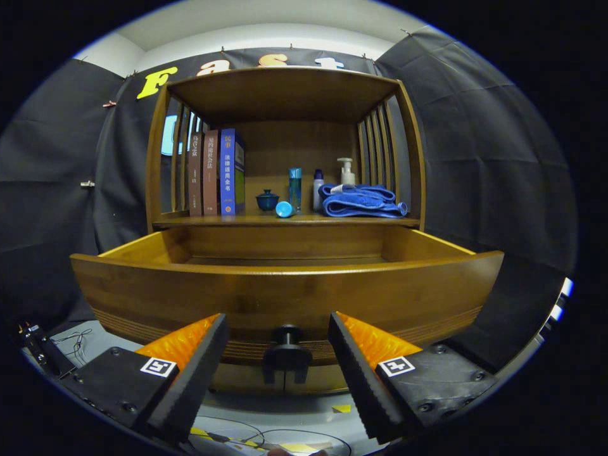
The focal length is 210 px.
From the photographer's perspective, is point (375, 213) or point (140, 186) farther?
point (140, 186)

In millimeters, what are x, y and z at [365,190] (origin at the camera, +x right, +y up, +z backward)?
(145, 100, -462)

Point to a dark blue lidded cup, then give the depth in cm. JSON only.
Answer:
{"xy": [267, 200], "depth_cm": 61.2}

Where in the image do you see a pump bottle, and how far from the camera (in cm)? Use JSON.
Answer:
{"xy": [346, 173], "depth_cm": 63.4}

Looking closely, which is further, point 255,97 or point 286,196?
point 286,196

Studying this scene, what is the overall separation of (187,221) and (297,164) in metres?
0.472

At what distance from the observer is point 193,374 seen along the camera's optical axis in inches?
2.29

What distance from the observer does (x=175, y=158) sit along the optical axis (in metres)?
0.435

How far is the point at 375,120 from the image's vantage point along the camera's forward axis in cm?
56.9

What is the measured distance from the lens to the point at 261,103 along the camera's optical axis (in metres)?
0.524

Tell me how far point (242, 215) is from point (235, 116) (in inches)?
16.79

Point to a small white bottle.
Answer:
(316, 185)

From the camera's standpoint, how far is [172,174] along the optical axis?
1.428ft

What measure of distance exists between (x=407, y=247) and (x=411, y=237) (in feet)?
0.083

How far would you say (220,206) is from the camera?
556 millimetres

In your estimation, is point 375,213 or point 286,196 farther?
point 286,196

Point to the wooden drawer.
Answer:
(285, 291)

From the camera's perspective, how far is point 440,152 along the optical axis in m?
0.955

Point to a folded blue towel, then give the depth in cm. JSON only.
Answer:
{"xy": [362, 201], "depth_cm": 42.5}

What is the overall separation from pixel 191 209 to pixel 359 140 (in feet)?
2.087

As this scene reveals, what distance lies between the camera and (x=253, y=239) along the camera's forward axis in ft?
1.491

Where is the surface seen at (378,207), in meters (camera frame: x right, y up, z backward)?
(0.159, 0.051, -0.422)
